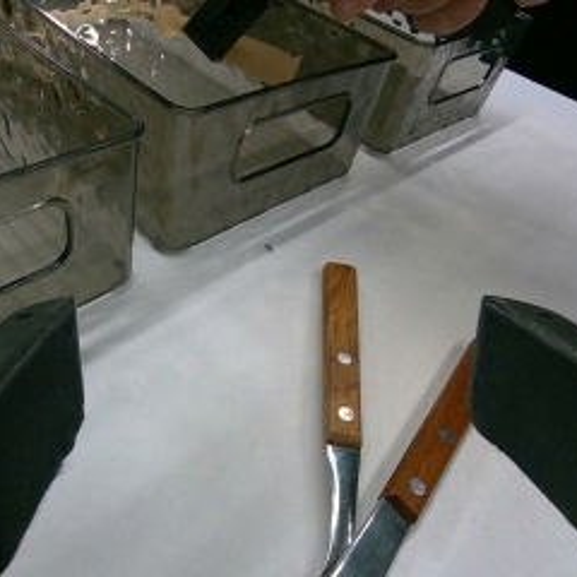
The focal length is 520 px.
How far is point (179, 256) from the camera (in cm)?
25.4
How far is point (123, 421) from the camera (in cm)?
18.8
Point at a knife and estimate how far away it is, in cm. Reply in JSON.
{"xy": [357, 556], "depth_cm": 16.4}
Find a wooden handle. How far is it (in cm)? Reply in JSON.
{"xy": [342, 407], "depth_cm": 19.4}
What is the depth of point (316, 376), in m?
0.217
